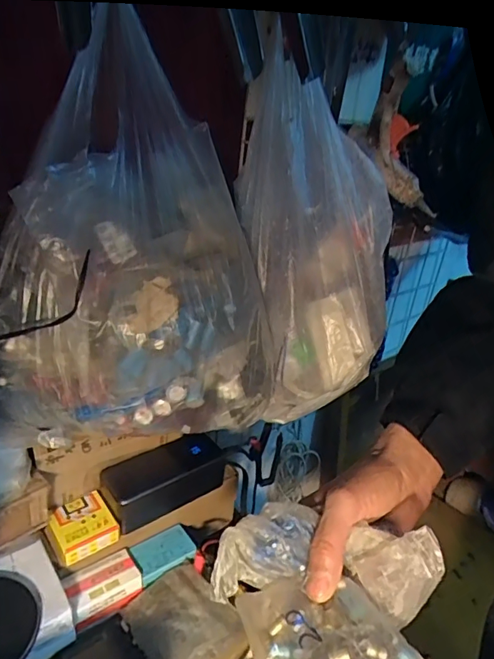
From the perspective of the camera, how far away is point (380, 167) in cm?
49.1

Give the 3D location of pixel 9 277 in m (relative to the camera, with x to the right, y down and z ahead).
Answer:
(-0.183, -0.040, 0.362)

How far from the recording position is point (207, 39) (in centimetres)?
41.1

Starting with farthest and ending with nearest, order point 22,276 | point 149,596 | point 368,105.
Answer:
point 368,105
point 149,596
point 22,276

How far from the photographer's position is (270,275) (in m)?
0.474

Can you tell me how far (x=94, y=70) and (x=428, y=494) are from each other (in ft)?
1.381

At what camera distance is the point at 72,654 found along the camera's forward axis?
0.407m

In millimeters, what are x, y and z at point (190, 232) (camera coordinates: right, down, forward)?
(-44, -75, 363)

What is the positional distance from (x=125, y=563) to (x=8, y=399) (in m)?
0.205

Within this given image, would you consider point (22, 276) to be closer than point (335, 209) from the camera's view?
Yes

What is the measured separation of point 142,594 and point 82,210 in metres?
0.362

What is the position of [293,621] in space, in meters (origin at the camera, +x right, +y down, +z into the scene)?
(0.029, 0.182, 0.293)

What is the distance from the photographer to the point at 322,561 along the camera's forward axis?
12.24 inches

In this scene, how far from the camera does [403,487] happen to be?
358mm

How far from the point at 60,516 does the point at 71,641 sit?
108 mm

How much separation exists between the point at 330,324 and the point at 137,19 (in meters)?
0.302

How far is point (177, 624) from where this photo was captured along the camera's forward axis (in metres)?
0.430

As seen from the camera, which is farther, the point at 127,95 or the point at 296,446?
the point at 296,446

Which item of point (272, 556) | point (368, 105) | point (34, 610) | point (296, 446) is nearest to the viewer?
point (272, 556)

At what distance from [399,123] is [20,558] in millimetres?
558

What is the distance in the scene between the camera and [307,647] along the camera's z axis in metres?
0.281

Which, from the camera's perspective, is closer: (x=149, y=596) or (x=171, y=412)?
(x=171, y=412)

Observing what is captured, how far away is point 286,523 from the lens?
331 mm
